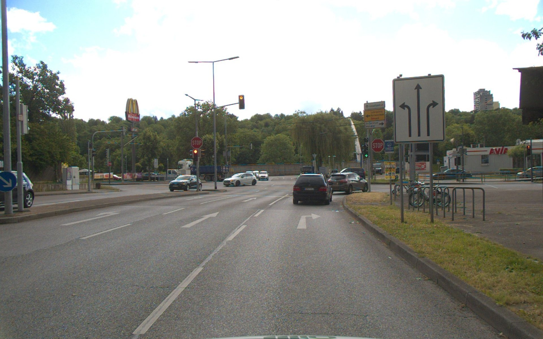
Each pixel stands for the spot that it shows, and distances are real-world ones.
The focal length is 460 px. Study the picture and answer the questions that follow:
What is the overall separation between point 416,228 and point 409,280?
460 cm

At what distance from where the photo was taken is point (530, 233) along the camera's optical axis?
381 inches

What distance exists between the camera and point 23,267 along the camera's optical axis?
7218mm

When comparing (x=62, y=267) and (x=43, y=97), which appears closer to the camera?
(x=62, y=267)

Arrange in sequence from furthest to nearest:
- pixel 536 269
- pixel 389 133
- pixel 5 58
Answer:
pixel 5 58 > pixel 389 133 > pixel 536 269

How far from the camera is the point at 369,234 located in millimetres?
11001

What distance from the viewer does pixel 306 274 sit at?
6787 millimetres

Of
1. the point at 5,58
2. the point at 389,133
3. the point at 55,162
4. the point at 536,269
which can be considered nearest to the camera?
the point at 536,269

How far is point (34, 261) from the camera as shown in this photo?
7762 mm

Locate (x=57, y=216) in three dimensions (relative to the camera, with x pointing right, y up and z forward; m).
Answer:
(-7.11, -1.56, 14.89)

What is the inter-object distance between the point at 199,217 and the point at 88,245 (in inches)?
229

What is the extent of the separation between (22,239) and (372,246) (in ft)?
25.0

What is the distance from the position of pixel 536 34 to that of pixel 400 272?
371cm

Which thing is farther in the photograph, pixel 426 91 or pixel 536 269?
pixel 426 91

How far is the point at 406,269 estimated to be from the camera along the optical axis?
719 centimetres

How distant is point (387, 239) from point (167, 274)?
194 inches

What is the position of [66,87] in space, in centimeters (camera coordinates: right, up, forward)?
(-1778, 642, 3874)

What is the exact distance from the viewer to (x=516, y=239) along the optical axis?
8981 mm

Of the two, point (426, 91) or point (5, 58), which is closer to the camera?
point (426, 91)

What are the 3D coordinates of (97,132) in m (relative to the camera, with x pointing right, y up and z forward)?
(-18.71, 3.43, 47.88)

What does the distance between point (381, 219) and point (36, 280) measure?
8.71 m

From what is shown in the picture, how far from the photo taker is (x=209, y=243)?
959 centimetres

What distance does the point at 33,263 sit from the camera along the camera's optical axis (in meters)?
7.52
